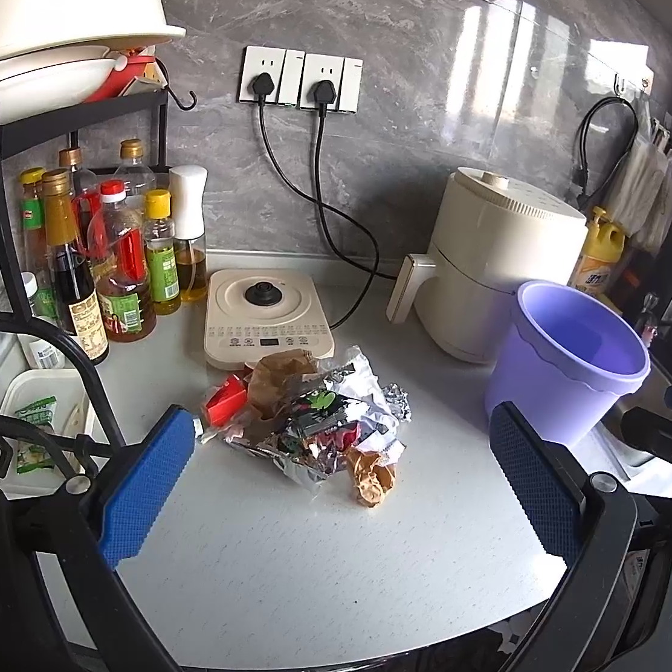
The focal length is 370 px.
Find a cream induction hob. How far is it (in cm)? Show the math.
Location: (267, 321)
Opposite edges: (204, 322), (322, 307)
Apparent span = √((322 − 204)² + (322 − 307)²) = 119 px
Actual span ≈ 17.1 cm
Distance from the camera = focal length × actual span / apparent span = 370 × 17.1 / 119 = 53.2 cm
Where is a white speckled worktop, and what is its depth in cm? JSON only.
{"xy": [278, 551], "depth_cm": 27.1}
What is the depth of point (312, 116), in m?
0.506
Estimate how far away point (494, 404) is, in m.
0.424
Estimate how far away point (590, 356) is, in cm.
43.2
